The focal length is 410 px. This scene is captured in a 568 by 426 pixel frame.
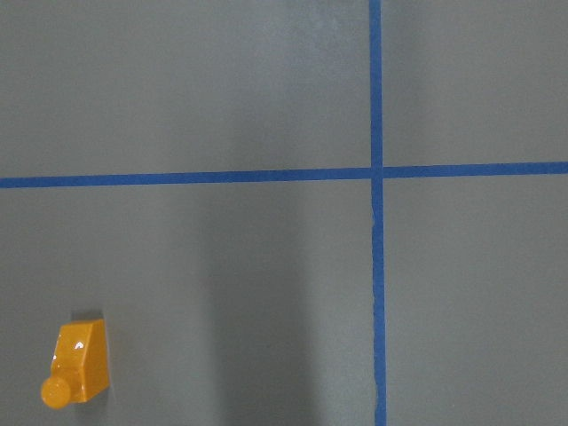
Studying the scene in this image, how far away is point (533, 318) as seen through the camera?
13.52 inches

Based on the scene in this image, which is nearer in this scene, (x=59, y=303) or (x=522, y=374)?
(x=522, y=374)

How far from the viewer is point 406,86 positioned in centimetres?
35.5

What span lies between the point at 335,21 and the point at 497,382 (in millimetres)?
341

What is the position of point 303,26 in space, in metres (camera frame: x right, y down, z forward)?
(0.017, -0.165, 0.366)

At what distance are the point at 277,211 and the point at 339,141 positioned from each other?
0.272ft

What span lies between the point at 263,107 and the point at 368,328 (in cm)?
21.7

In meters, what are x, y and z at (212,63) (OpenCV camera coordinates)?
(-0.066, -0.136, 0.375)

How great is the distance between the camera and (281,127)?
368mm

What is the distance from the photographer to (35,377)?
1.294ft

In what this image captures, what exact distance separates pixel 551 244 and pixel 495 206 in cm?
5.5

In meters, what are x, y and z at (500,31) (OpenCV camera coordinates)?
(0.183, -0.153, 0.346)

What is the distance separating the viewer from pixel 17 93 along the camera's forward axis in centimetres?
39.8

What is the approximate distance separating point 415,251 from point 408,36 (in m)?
0.186

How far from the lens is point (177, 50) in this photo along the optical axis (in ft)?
1.244

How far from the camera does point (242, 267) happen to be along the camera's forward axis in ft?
1.220

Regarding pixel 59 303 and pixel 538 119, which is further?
pixel 59 303

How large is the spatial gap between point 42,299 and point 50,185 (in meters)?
0.110

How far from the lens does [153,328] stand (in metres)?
0.381

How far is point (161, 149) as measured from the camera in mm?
381

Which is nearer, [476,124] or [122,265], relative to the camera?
[476,124]
